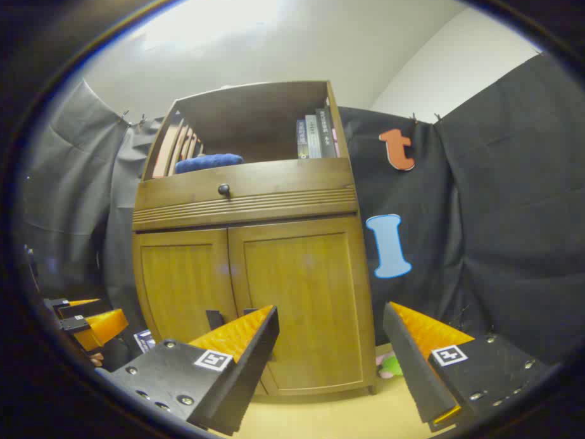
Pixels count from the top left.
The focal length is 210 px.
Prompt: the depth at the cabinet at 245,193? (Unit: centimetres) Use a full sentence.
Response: Along the camera's viewing axis, the cabinet at 245,193 is 41.5 cm out.

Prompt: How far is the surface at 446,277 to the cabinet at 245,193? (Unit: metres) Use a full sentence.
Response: As the crow flies, the surface at 446,277 to the cabinet at 245,193 is 0.961 m.

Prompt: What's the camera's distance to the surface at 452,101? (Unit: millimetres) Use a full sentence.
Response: Measured from the camera, the surface at 452,101 is 840 mm away.

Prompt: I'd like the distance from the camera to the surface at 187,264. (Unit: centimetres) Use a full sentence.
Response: The distance from the camera to the surface at 187,264 is 38.1 cm.

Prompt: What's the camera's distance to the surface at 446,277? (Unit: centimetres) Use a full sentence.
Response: Along the camera's viewing axis, the surface at 446,277 is 72.7 cm out.

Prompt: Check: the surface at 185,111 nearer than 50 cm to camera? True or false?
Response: False

